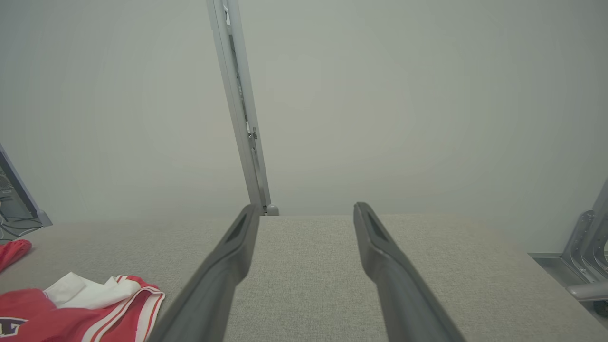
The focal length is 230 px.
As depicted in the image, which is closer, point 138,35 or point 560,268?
point 138,35

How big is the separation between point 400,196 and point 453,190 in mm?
148

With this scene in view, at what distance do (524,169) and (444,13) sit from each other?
45.4 centimetres

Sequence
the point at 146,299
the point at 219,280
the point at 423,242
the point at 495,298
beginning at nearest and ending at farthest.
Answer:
the point at 219,280, the point at 495,298, the point at 146,299, the point at 423,242

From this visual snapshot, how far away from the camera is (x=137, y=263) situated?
37.3 centimetres

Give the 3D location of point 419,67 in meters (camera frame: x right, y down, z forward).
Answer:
(0.283, -0.296, 0.562)

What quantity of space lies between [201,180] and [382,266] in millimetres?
802

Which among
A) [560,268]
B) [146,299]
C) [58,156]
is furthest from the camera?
[58,156]

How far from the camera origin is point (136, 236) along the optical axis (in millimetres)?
462

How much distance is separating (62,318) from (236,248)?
0.891ft

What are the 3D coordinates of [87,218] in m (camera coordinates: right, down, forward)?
(-0.887, 0.118, 0.946)

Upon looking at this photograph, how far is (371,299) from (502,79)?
24.23 inches

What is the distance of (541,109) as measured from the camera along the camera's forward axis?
0.549 m

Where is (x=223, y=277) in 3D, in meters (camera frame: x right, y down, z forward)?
(-0.024, 0.027, 0.072)

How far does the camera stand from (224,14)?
58.0 cm

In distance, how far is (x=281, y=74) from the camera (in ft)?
2.026

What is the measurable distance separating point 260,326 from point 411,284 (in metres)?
0.242

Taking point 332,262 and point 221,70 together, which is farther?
point 221,70

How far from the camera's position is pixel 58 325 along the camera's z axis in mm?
206

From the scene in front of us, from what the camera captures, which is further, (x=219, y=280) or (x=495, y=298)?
(x=495, y=298)

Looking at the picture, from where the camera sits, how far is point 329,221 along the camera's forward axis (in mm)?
459

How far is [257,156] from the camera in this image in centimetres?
73.5

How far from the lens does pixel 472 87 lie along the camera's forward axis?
1.837 ft
